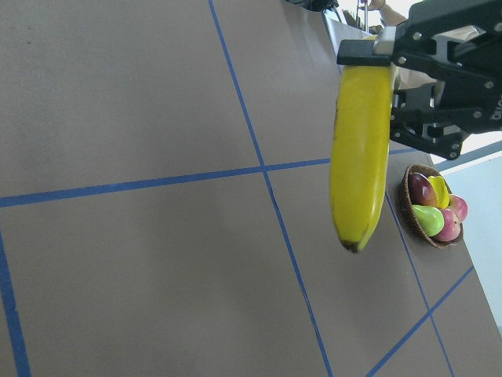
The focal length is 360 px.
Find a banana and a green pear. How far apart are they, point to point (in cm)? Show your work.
Banana: pixel (359, 153), depth ≈ 26.1 cm
Green pear: pixel (431, 219), depth ≈ 87.5 cm
Offset across the image ≈ 37.0 cm
Depth offset = 87.5 − 26.1 = 61.4 cm
Distance = √(offset across the image² + depth offset²) = √(37.0² + 61.4²) = 71.7 cm
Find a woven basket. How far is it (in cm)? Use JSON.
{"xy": [406, 210], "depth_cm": 88.2}
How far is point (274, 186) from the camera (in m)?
0.63
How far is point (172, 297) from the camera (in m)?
0.44
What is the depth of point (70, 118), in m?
0.43
